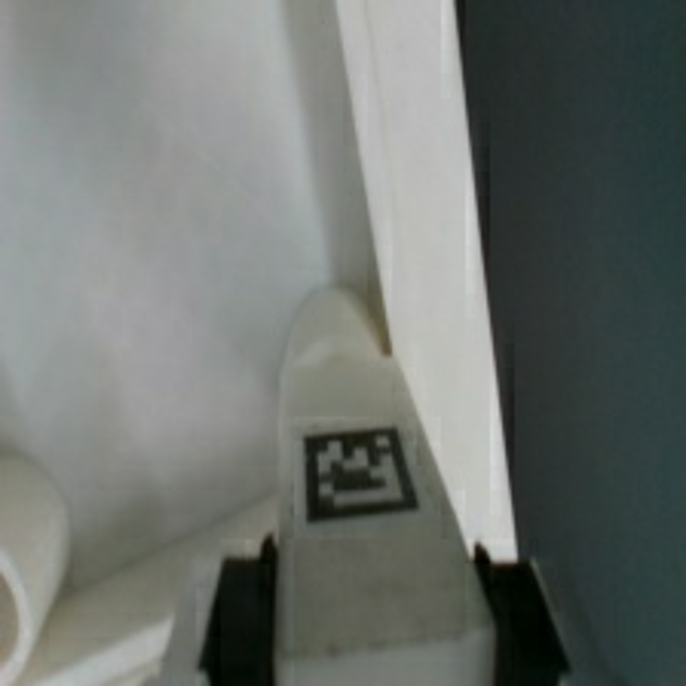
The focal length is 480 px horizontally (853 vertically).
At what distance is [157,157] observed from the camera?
5.88 inches

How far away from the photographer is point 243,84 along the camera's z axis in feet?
0.478

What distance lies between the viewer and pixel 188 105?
0.481ft

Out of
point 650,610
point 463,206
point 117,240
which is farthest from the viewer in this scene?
point 650,610

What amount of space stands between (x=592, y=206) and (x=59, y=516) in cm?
19.1

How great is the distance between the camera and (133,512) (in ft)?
0.570

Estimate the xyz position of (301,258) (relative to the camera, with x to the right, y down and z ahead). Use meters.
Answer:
(-0.015, -0.014, 0.157)

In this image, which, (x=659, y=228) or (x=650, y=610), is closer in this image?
(x=659, y=228)

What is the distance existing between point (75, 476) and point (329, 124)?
113mm

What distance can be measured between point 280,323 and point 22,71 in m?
0.086

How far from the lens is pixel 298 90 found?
14.7cm

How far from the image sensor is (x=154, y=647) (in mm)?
153

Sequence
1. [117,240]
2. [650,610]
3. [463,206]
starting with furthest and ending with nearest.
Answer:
[650,610], [117,240], [463,206]

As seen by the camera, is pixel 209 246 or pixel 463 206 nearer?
pixel 463 206

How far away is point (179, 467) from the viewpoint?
17.1 centimetres

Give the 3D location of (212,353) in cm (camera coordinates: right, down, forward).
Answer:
(-4.5, 0.3, 16.3)

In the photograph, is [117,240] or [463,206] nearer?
[463,206]

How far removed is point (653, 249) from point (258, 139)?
0.131 m

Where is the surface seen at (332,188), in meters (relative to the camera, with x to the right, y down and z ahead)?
(-0.005, -0.027, 0.153)

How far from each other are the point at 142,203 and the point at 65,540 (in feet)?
0.252

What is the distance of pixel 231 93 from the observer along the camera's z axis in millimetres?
146

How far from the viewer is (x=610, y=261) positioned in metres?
0.162

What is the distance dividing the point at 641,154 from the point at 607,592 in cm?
9.5
